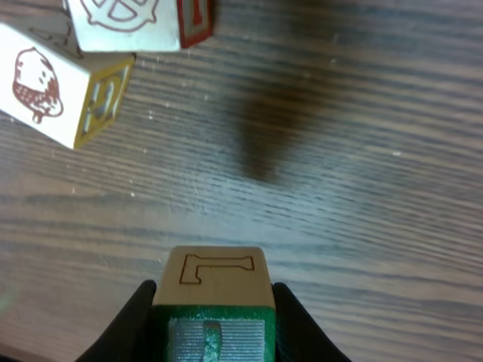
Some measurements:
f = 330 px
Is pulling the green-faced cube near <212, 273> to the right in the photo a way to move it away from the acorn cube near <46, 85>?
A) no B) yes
B
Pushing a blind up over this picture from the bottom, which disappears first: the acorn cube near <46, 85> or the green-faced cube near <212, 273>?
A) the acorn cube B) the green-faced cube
B
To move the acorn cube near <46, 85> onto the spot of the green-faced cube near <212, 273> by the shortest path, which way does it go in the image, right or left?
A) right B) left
A
